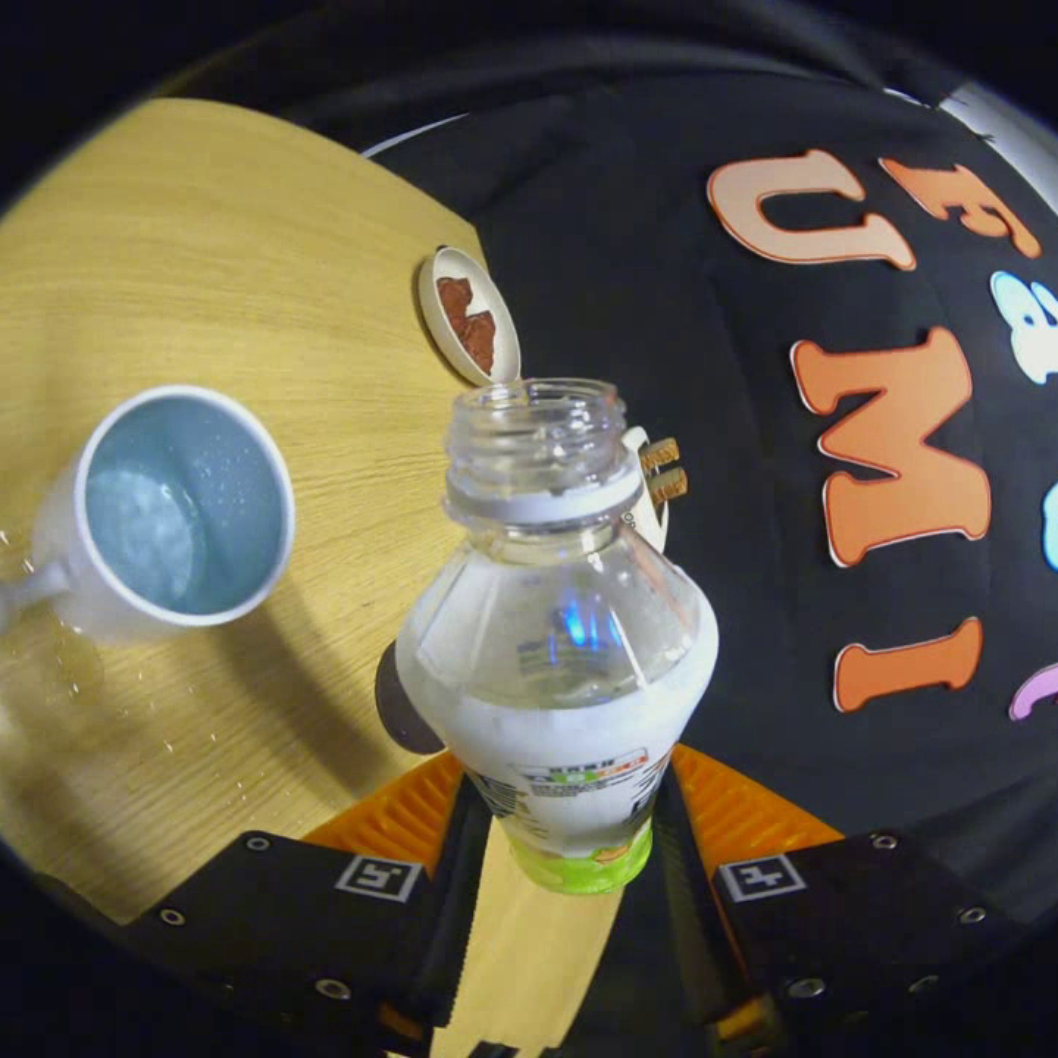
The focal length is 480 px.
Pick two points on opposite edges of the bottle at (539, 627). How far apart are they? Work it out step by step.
Actual size ~ 5.8 cm
Edge pixels: (418, 598), (713, 669)
Size in pixels = sqrt((713 - 418)**2 + (669 - 598)**2) = 303 px
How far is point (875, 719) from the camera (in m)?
0.665
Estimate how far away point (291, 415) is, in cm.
27.9
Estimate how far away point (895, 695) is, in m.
0.647
